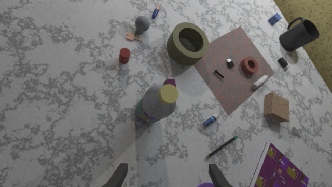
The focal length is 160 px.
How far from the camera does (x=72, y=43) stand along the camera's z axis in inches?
14.63

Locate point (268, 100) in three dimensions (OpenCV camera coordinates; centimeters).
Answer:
(32.9, 2.1, 51.0)

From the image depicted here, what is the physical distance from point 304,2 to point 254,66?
1.513 ft

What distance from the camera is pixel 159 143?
37.2 centimetres

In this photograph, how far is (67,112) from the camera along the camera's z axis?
32.8cm

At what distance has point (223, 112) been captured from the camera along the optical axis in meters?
0.459

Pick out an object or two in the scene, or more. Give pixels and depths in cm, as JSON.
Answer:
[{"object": "pencil", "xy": [221, 147], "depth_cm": 41.5}, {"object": "cylinder", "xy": [124, 55], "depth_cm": 36.7}, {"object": "bottle", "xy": [157, 104], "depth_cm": 25.8}, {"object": "battery", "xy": [211, 120], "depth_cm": 41.9}, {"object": "plug", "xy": [229, 63], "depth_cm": 51.0}, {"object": "ball", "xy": [142, 23], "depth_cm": 41.0}]

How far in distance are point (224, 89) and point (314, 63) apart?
0.584m

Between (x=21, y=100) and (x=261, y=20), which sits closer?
(x=21, y=100)

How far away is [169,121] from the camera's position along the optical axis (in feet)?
1.298

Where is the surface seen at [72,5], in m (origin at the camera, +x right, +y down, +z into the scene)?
(-0.235, -0.221, 0.399)

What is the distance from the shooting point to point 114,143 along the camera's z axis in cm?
34.0

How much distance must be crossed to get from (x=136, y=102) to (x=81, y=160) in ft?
0.533

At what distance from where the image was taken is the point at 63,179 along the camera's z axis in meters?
0.294

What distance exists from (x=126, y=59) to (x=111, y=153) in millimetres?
214

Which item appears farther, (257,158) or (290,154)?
(290,154)

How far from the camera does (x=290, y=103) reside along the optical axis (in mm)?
566

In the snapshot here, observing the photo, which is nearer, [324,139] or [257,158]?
[257,158]
